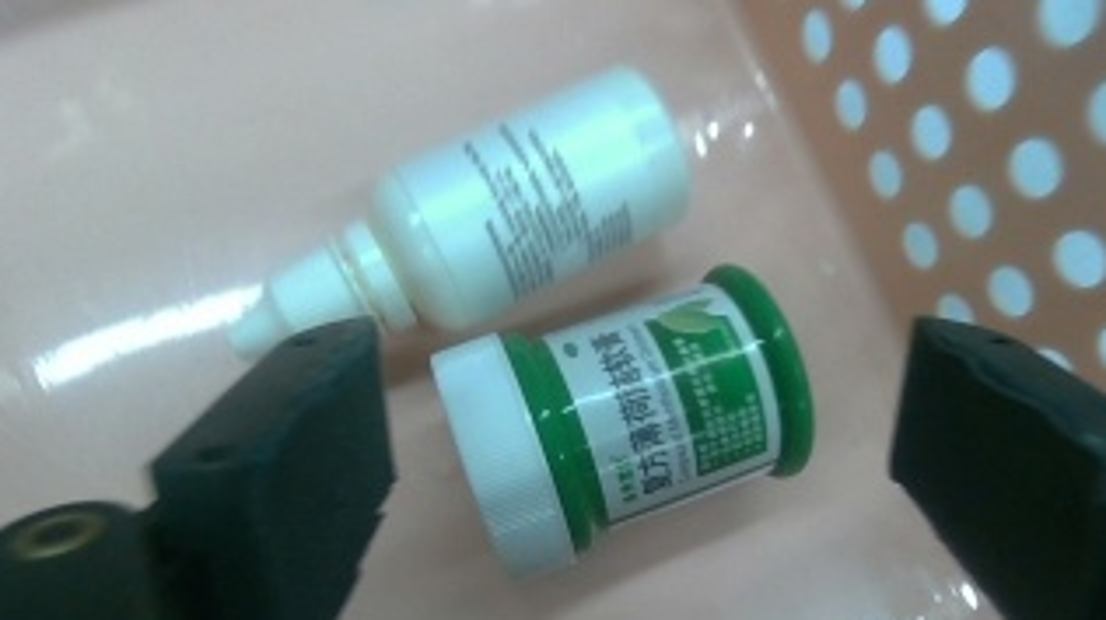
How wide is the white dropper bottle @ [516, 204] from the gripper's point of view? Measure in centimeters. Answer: Around 2.8 cm
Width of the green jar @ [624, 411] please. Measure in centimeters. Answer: Around 3.3 cm
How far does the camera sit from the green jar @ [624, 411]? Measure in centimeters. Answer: Around 11.8 cm
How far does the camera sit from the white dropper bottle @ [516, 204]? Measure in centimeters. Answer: Around 12.6 cm
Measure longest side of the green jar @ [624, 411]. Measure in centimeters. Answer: Around 5.5 cm
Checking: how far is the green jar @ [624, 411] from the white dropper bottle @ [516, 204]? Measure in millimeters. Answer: Around 39 mm
